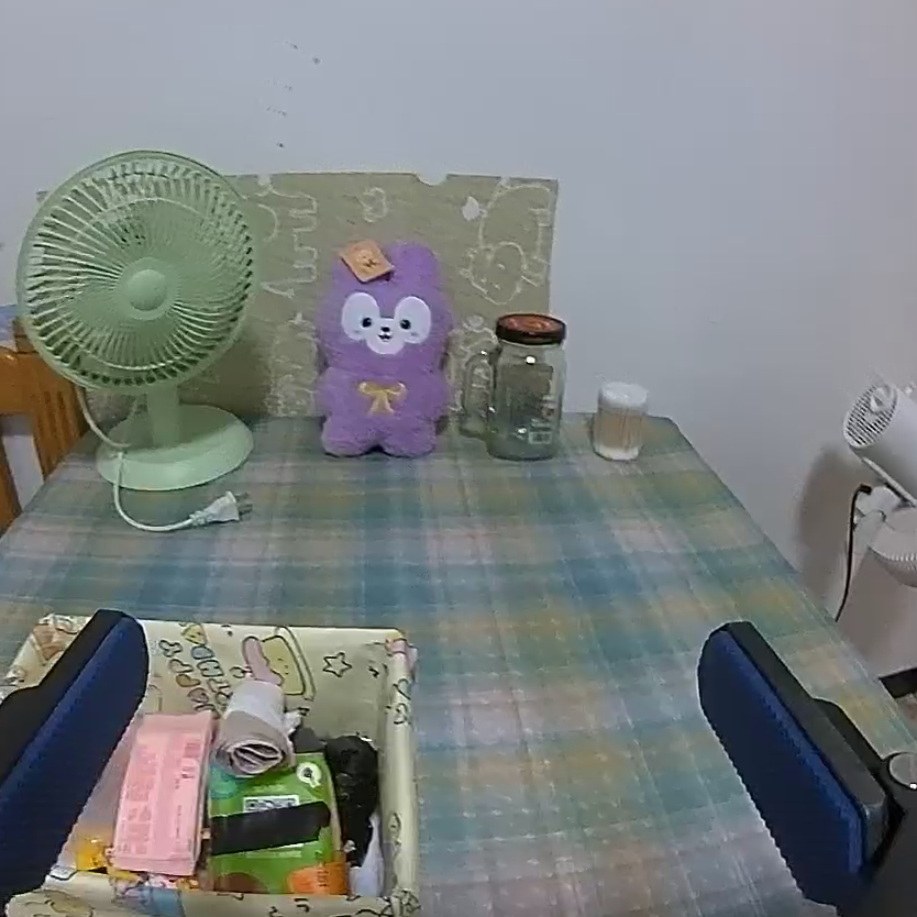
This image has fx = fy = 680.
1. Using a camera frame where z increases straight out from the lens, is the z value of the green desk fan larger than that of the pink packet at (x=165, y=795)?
yes
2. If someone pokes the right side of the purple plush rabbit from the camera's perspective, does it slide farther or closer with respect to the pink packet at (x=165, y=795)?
closer
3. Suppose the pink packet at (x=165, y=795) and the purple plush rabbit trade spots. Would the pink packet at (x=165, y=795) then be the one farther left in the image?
no
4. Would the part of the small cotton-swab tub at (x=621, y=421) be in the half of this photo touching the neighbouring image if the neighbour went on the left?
no
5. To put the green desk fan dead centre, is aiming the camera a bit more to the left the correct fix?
yes
